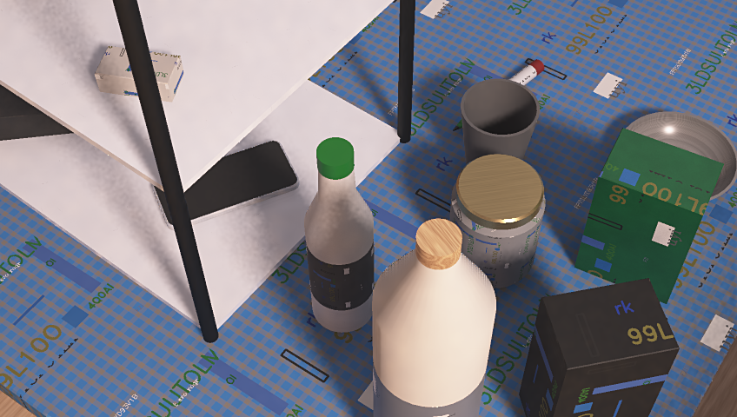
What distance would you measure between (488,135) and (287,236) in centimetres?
22.4

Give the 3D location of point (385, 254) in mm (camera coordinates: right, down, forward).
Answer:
(17, 47, 1050)

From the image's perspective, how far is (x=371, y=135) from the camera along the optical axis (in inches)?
44.68

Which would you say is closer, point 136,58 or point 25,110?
point 136,58

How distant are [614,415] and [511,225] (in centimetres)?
18.8

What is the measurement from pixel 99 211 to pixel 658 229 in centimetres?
55.3

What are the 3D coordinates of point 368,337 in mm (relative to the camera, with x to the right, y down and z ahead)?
(0, 122, 993)

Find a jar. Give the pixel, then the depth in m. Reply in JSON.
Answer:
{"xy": [499, 215], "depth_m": 0.940}

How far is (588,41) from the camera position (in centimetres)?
122.9

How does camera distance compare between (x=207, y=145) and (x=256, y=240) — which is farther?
(x=256, y=240)

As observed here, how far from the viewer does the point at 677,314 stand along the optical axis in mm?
1005

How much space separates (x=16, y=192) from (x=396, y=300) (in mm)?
546

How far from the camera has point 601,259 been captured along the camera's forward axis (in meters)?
1.01

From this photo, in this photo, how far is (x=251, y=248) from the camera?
1.05 m

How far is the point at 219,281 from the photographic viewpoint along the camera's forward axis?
1.02m

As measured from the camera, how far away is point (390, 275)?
72.9 cm

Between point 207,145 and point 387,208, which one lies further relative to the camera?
point 387,208

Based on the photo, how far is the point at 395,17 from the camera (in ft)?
4.12
